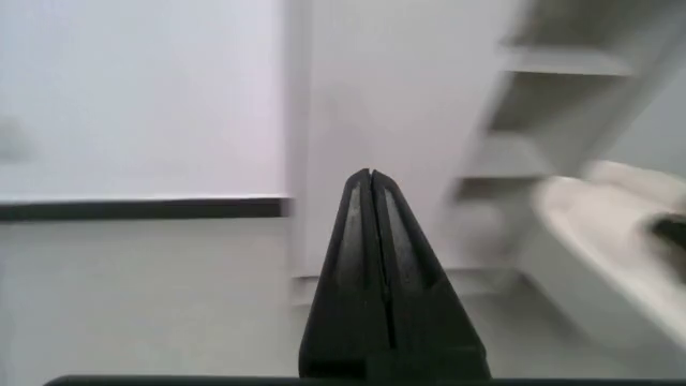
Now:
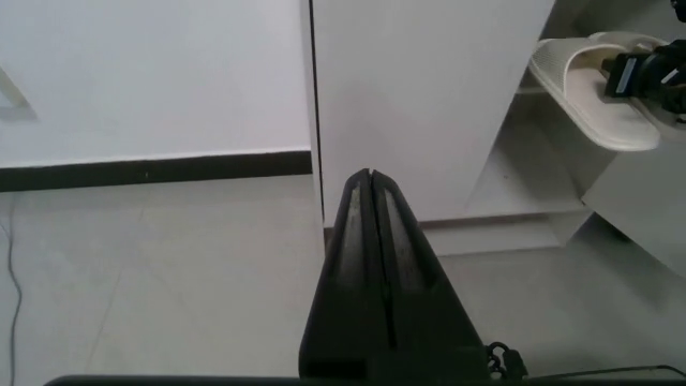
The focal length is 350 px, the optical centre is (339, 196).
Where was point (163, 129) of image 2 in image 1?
[121, 253]
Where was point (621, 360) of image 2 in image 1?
out of view
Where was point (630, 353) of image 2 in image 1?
out of view
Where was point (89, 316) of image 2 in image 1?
out of view
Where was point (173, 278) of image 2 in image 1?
out of view
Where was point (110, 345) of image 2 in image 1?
out of view
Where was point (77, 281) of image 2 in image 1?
out of view
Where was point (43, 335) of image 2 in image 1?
out of view
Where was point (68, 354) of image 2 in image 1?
out of view
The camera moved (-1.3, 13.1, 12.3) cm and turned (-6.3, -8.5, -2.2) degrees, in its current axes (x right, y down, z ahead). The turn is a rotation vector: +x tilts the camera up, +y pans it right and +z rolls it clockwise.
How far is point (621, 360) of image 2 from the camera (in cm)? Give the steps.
Same point in image 1: out of view, so can't triangulate
Depth by eye ≈ 48.6 cm
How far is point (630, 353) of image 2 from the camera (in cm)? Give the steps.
Same point in image 1: out of view, so can't triangulate
Depth by eye ≈ 49.4 cm
